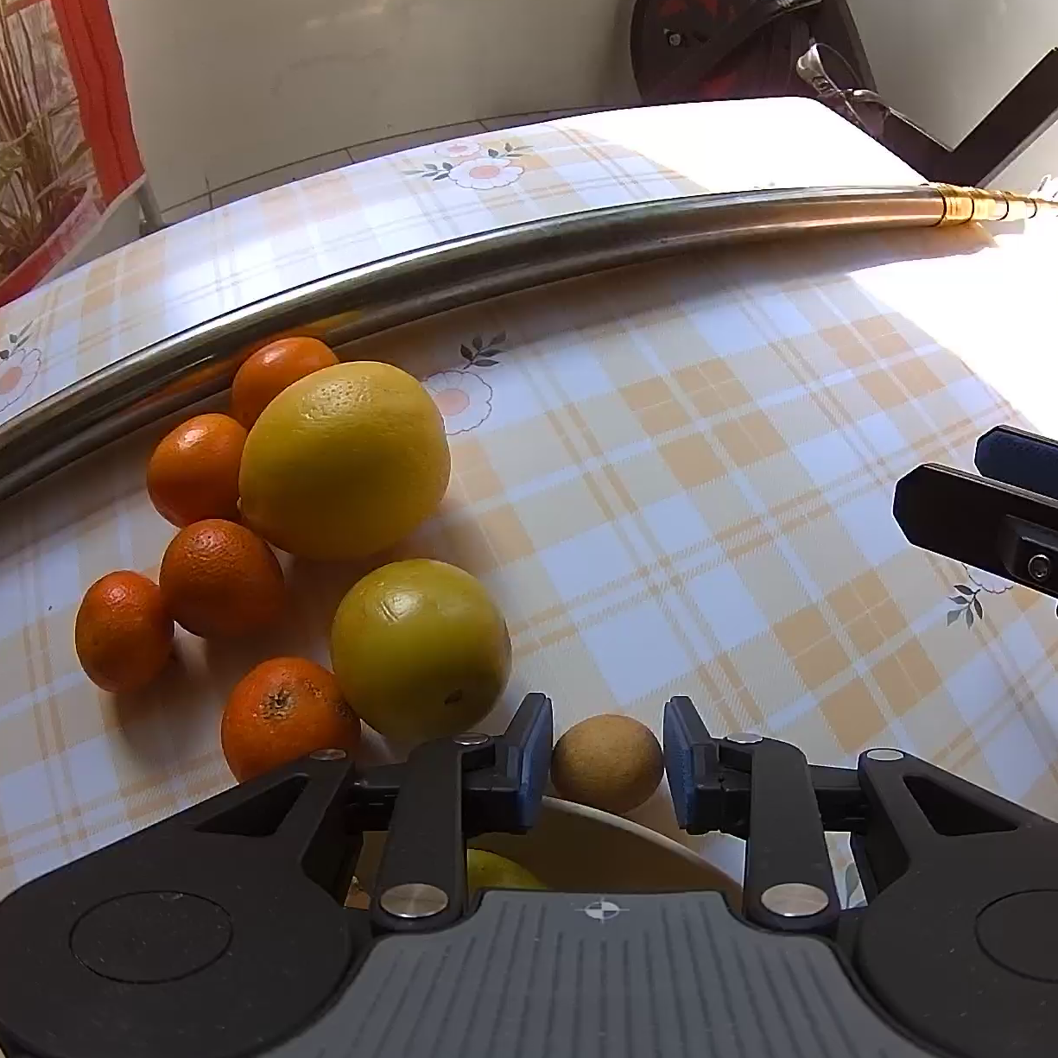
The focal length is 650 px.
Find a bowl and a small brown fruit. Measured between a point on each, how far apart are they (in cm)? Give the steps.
Bowl: at (617, 825), depth ≈ 14.3 cm
Small brown fruit: at (608, 762), depth ≈ 14.8 cm
Gap in the image plane ≈ 1.4 cm
Depth gap = 14.8 - 14.3 = 0.5 cm
Total distance = √(gap in the image plane² + depth gap²) = √(1.4² + 0.5²) = 1.5 cm
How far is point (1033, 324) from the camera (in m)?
0.32
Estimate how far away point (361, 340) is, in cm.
22.8
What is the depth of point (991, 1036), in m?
0.04
